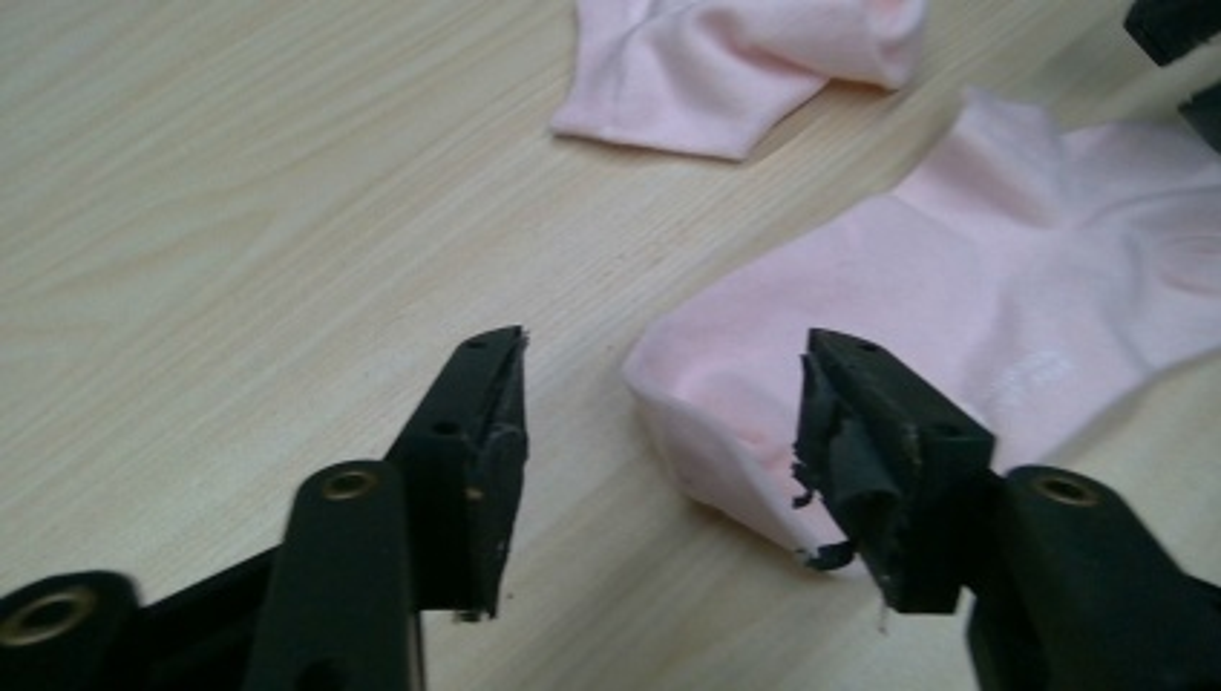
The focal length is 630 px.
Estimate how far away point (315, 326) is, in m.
0.176
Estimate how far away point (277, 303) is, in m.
0.180
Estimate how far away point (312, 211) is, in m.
0.193
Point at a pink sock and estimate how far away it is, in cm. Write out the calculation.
Location: (698, 67)
Endpoints: (574, 79), (908, 79)
Span in the image = 908 - 574 = 334 px
Actual span ≈ 10.5 cm
Depth = focal length × actual span / span in the image = 630 × 10.5 / 334 = 19.8 cm
